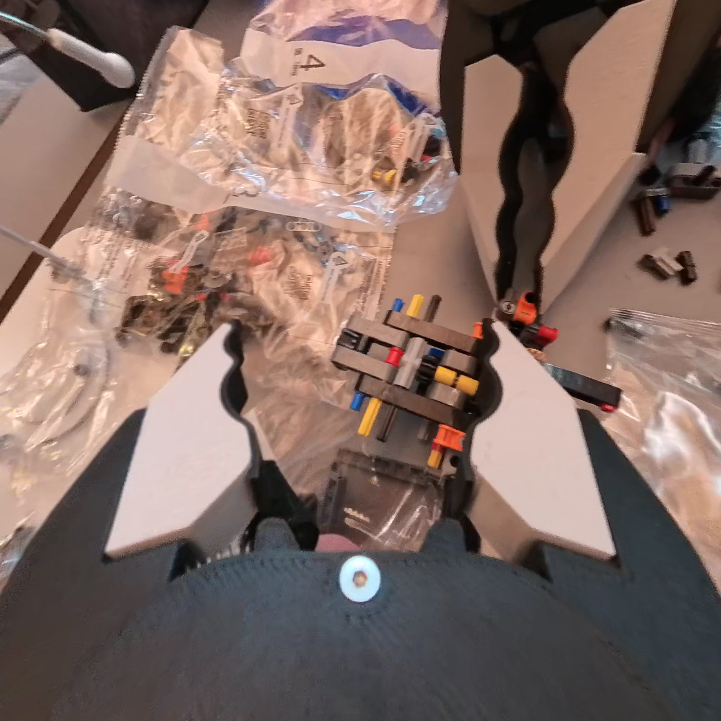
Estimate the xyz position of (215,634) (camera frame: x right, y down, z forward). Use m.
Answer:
(-0.019, 0.036, 0.045)

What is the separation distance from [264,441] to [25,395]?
0.17 m

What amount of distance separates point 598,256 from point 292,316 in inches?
6.85

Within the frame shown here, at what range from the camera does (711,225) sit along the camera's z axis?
16.7 centimetres

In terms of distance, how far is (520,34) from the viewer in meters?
0.12

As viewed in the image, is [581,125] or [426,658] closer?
[426,658]

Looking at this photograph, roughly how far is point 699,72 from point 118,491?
0.21 m

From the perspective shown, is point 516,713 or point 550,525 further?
point 550,525

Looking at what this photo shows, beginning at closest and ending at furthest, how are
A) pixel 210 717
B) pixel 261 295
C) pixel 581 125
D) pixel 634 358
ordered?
pixel 210 717 → pixel 581 125 → pixel 634 358 → pixel 261 295

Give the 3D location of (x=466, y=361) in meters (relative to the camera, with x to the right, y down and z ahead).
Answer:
(0.046, 0.000, 0.142)

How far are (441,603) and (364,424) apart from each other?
0.314 ft

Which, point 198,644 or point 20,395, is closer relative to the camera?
point 198,644

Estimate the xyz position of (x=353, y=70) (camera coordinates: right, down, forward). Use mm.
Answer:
(-4, -207, 228)

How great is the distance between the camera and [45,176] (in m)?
0.30

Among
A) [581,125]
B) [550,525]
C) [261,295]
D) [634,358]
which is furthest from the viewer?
[261,295]

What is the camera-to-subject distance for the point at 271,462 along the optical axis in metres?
0.17

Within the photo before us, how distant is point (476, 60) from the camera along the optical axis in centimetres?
13.0

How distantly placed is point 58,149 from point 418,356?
40.7 centimetres

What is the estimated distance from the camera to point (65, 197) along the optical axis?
0.29 meters

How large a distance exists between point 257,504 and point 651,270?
21.3 centimetres

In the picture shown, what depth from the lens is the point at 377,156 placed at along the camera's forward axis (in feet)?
0.69

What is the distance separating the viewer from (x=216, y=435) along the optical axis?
0.08 meters

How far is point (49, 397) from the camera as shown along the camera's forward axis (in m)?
0.21
